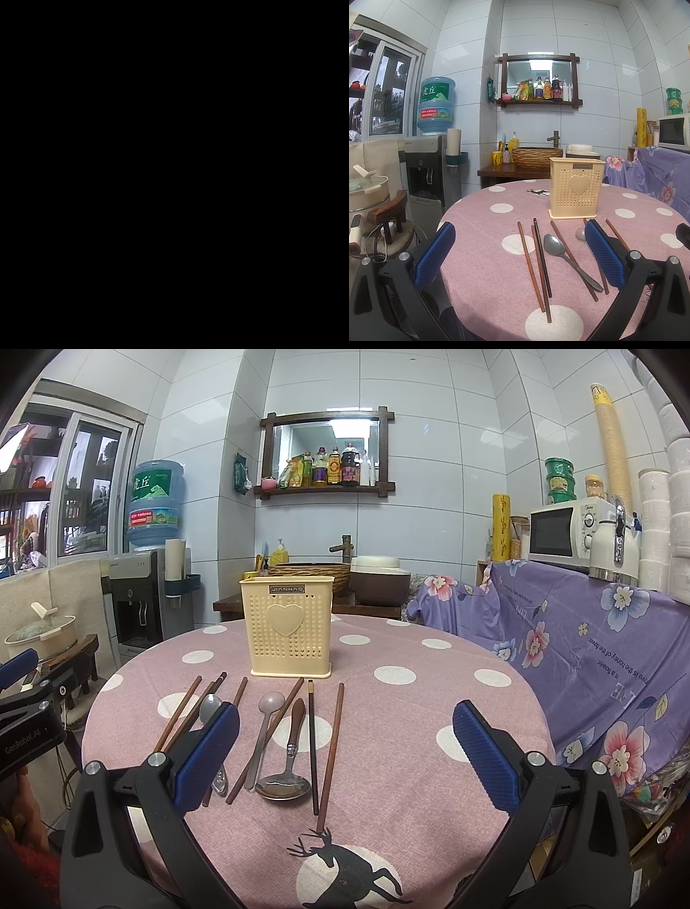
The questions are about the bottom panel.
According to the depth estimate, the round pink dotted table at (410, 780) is 212 mm from the camera.
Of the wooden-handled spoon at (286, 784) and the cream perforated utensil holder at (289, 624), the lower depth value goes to the wooden-handled spoon.
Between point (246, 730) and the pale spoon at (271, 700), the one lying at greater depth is the pale spoon at (271, 700).
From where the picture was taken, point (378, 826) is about 163 mm away.
